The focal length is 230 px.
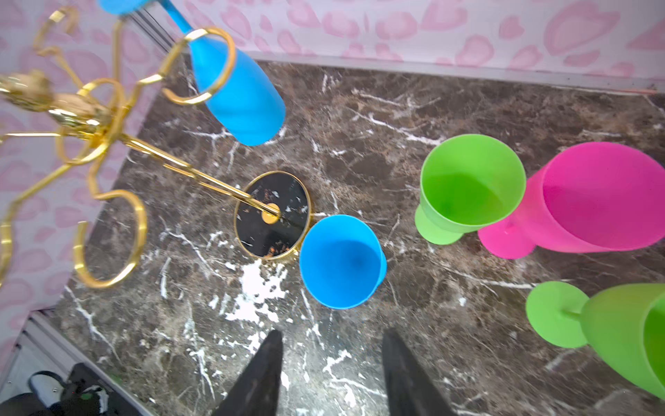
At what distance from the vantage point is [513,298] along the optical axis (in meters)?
0.316

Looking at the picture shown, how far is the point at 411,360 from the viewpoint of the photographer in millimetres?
74

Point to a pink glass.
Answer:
(593, 198)

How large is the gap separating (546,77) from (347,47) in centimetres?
35.2

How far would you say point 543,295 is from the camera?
1.007 ft

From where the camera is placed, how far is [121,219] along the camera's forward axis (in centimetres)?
55.6

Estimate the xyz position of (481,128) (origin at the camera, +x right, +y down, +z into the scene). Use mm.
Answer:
(247, -123, 379)

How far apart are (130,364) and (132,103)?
1.725ft

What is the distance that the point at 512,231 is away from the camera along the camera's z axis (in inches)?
13.04

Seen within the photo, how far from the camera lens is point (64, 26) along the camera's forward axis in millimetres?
505

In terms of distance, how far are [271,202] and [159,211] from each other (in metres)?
0.298

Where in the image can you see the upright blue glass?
(342, 262)

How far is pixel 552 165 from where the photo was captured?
0.205m

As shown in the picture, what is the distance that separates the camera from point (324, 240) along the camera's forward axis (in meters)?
0.267

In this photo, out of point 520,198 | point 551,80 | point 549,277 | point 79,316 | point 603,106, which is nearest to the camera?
point 520,198

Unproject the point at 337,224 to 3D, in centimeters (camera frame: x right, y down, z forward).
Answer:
(0.8, 1.6, 25.4)

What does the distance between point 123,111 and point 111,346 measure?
1.813ft

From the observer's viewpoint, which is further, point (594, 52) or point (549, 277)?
point (594, 52)

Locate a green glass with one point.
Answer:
(471, 180)

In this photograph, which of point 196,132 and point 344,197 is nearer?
point 344,197
